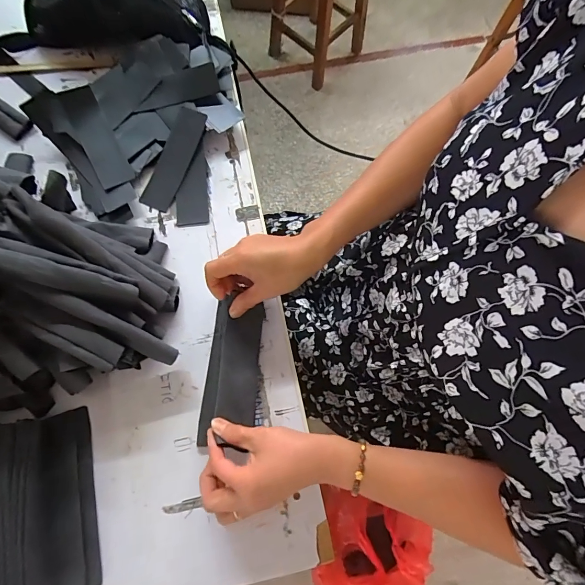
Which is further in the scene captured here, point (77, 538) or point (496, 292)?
point (77, 538)

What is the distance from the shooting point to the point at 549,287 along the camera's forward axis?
0.668 ft

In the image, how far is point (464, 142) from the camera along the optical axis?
0.270 meters

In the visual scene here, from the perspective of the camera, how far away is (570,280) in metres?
0.194

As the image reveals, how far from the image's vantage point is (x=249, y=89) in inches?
58.03

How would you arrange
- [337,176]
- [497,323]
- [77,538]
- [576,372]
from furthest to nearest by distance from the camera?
[337,176] → [77,538] → [497,323] → [576,372]

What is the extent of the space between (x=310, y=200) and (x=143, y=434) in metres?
1.115

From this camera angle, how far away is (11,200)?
1.183ft

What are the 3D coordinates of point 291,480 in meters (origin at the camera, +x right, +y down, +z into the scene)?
(-0.001, 0.183, 0.351)

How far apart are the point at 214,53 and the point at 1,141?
34.1cm

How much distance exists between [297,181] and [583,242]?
1303 millimetres

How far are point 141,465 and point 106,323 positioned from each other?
6.80 inches

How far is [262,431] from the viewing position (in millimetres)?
373

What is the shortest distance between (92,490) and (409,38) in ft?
6.490

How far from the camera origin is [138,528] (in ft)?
1.322

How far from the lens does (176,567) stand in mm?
389

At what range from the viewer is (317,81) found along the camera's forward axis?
1.490m

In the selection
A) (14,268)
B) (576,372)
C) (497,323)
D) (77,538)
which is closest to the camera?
(576,372)

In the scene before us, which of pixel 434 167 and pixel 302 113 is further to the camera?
pixel 302 113

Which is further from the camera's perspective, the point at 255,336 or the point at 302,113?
the point at 302,113

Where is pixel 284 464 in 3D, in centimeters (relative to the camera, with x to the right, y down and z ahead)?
(-0.8, 16.6, 34.7)

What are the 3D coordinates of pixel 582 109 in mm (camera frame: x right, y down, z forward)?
(155, -98, 192)

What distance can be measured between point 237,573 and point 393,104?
5.358ft
